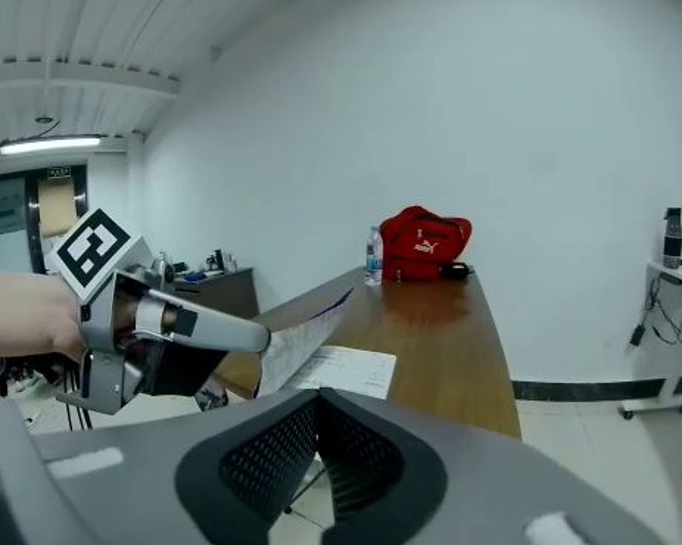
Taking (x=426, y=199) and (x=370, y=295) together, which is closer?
(x=370, y=295)

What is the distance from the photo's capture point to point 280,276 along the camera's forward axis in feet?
4.994

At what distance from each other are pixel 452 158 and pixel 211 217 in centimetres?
185.9

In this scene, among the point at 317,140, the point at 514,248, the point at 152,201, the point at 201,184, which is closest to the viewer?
the point at 514,248

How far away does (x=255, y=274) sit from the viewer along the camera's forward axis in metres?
1.641

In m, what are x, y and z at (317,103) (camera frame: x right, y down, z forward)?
(-0.120, -0.989, 1.136)

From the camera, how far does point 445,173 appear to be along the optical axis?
940 millimetres

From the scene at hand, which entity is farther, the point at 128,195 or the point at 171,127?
the point at 128,195

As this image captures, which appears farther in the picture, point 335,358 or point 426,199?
point 426,199

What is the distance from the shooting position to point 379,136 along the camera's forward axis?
103.5 centimetres

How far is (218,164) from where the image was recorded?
1604mm

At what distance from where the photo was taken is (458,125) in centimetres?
86.1

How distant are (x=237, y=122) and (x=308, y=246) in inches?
45.15

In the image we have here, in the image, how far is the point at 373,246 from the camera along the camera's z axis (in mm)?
812

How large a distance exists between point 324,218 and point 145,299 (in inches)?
46.85

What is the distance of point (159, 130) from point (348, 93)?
2642mm

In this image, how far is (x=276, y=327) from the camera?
0.526m

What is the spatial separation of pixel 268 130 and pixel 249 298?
1228mm

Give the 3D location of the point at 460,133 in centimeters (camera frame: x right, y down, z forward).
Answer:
(54.2, -62.5, 86.7)

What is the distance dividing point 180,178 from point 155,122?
1.282 meters

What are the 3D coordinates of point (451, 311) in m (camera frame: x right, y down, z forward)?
(0.270, 0.092, 0.514)

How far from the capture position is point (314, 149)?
120.9cm

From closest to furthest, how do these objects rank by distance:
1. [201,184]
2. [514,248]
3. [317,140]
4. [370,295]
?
[370,295] < [514,248] < [317,140] < [201,184]
